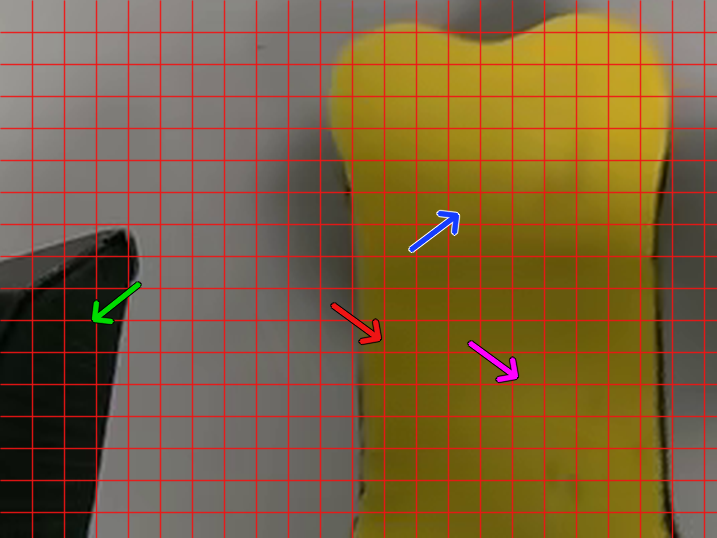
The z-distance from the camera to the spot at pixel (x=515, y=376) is 10.3 cm.
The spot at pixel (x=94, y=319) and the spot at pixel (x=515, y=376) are 4.0 cm apart.
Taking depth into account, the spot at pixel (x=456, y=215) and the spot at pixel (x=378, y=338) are 1.4 cm apart.
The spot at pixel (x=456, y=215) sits 10.3 cm from the camera.
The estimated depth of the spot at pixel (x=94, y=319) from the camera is 9.2 cm.
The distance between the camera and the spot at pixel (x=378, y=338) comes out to 10.4 cm.
